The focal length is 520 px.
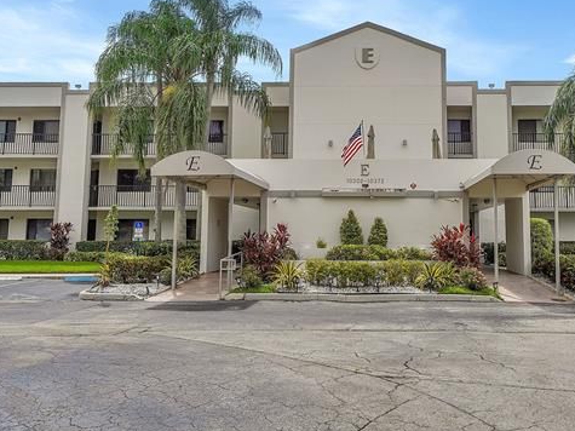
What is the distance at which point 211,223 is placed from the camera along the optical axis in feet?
63.2

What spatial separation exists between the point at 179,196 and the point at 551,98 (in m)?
20.4

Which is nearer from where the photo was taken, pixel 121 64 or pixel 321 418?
pixel 321 418

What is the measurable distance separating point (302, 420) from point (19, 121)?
3310cm

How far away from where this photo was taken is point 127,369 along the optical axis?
707cm

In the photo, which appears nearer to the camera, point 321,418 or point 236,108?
point 321,418

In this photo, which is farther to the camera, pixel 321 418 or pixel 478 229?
pixel 478 229

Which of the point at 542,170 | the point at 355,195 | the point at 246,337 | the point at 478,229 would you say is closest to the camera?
the point at 246,337

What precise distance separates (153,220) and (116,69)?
11508 millimetres

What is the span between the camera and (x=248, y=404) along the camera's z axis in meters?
5.48

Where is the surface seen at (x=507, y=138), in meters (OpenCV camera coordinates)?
(12.04, -4.19, 27.12)

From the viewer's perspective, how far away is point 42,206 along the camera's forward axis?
3101 cm

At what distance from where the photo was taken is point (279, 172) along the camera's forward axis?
2050 centimetres

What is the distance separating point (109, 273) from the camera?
53.9ft

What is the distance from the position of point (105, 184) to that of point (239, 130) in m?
8.39

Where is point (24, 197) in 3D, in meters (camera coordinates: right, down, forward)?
(-14.40, -1.09, 31.48)

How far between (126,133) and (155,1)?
5732 mm

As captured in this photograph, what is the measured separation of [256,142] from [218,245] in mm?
10756

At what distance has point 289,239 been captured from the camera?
66.5ft

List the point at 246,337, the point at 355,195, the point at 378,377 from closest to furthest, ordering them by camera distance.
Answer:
the point at 378,377
the point at 246,337
the point at 355,195

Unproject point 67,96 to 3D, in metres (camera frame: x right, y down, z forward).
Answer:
(-12.39, -6.88, 31.48)

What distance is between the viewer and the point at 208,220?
1900 cm

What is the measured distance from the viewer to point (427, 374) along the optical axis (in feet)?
20.9
